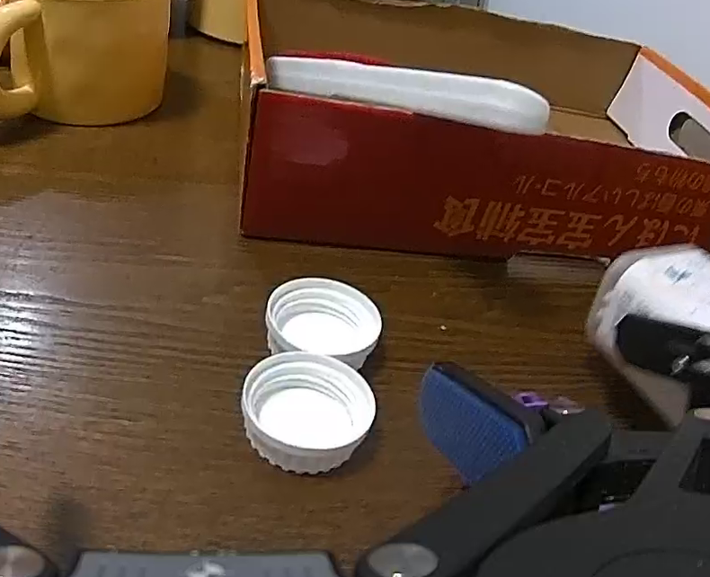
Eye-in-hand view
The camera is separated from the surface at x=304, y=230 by 0.29m.
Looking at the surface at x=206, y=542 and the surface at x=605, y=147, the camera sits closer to the surface at x=206, y=542.
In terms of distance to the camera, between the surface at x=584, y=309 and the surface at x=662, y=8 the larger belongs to the surface at x=662, y=8.
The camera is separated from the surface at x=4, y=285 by 0.23m.
